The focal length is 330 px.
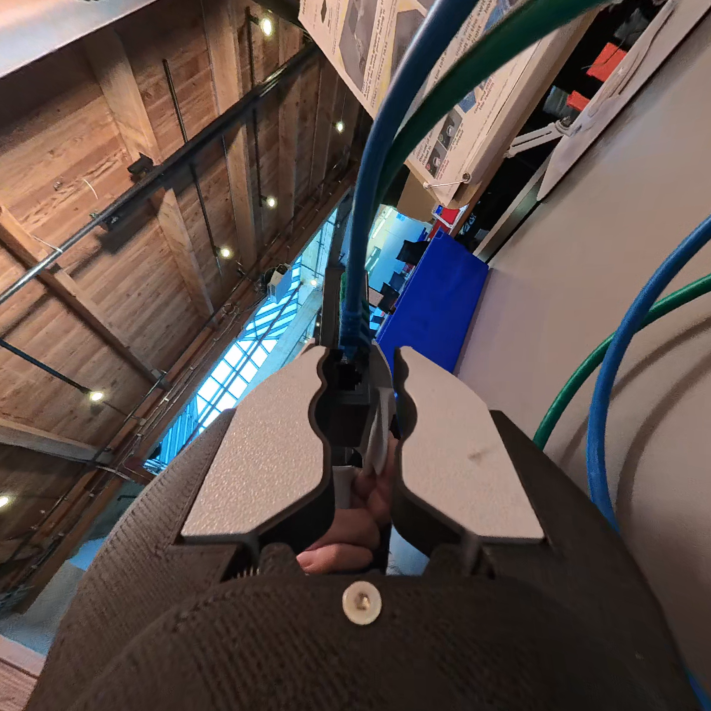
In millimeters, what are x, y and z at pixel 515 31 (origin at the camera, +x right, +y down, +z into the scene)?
(30, -61, 65)

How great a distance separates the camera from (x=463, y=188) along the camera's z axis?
457 mm

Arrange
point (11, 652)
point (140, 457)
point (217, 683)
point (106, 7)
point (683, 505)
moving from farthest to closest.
point (140, 457), point (106, 7), point (11, 652), point (683, 505), point (217, 683)

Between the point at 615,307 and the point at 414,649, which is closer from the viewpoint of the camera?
the point at 414,649

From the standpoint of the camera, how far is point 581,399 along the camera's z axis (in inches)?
6.85

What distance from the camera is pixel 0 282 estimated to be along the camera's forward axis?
8.589 feet

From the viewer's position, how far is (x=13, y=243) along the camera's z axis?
243.5 centimetres

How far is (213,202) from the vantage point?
4525 mm

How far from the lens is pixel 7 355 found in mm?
2924

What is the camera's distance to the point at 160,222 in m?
3.805

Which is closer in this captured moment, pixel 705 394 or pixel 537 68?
pixel 705 394

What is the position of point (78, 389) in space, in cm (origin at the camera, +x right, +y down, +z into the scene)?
(-305.9, 39.2, 374.7)

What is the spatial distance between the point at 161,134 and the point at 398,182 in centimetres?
269.5

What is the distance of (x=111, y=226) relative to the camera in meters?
2.744

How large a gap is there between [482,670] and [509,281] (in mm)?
425

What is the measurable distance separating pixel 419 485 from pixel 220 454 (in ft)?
0.155

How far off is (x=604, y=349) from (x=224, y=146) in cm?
507.6

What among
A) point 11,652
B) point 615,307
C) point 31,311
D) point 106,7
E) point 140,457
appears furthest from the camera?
point 140,457

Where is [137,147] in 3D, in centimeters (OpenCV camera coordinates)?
(-185.1, -175.6, 297.0)

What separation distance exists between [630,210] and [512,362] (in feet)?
0.428

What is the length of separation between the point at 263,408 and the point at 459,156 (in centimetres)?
46.3

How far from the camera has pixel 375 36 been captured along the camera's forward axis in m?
0.465

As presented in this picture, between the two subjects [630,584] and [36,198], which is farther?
[36,198]
